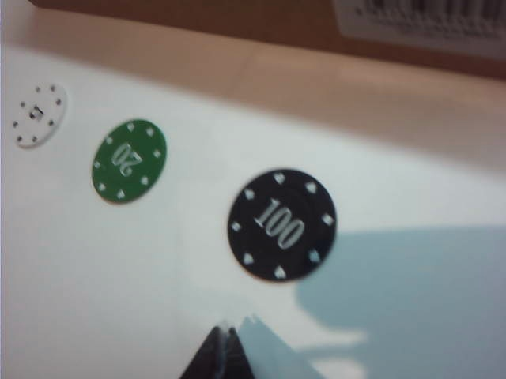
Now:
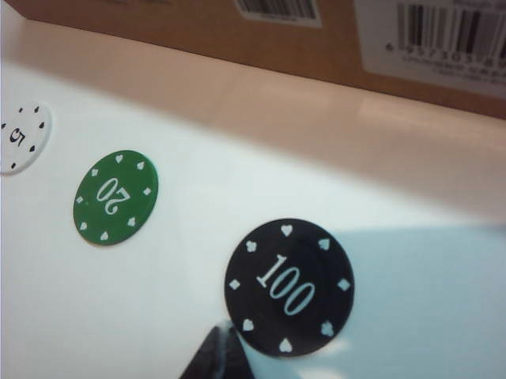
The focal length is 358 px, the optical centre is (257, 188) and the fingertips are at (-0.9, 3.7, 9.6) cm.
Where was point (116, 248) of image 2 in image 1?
[132, 204]
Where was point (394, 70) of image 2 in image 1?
[365, 33]
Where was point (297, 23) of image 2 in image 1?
out of view
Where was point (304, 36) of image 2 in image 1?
[288, 7]
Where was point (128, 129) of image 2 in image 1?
[137, 102]
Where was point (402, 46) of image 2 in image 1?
[369, 9]
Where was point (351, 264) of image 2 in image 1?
[334, 203]
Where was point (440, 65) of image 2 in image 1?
[401, 25]
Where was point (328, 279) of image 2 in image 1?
[315, 216]
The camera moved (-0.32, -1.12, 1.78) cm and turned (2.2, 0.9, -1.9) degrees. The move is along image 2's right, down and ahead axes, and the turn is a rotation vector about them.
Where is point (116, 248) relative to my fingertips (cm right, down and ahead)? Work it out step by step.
Match in image 1: (132, 204)
Lens distortion: small
With the camera's turn undone = (132, 204) rotated by (-2.2, -0.9, 1.9) degrees = (125, 214)
Parallax in y = 214 - 248 = -34 px
Pixels from centre = 214 - 188 = 26 px
Depth = (focal length * move down - pixels from centre * move ahead) / parallax = (358 * (-1.12) - 26 * 1.78) / (-34) = (-400.96 - 46.28) / (-34) = -447.24 / (-34) = 13.2 cm
Right of the camera = (x - centre x) * depth / focal length = (116 - 257) * 13.2 / 358 = -5.2 cm
Down from the camera = (y - centre y) * depth / focal length = (248 - 188) * 13.2 / 358 = 2.2 cm
From the fingertips = (right, down, depth) - fingertips = (-5.2, 2.2, 13.2) - (-0.9, 3.7, 9.6) = (-4.3, -1.5, 3.6) cm
If I closed now, would that point be between the fingertips? no
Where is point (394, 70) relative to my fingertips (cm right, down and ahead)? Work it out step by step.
Match in image 1: (365, 33)
Lens distortion: small
With the camera's turn undone = (365, 33) rotated by (-2.2, -0.9, 1.9) degrees = (362, 53)
Parallax in x = 362 - 394 = -32 px
Pixels from centre = 362 - 257 = 105 px
Depth = (focal length * move right - pixels from centre * move ahead) / parallax = (358 * (-0.32) - 105 * 1.78) / (-32) = (-114.56 - 186.9) / (-32) = -301.46 / (-32) = 9.4 cm
Right of the camera = (x - centre x) * depth / focal length = (394 - 257) * 9.4 / 358 = 3.6 cm
Down from the camera = (y - centre y) * depth / focal length = (70 - 188) * 9.4 / 358 = -3.1 cm
From the fingertips = (right, down, depth) - fingertips = (3.6, -3.1, 9.4) - (-0.9, 3.7, 9.6) = (4.5, -6.8, -0.2) cm
If I closed now, would that point be between the fingertips? no
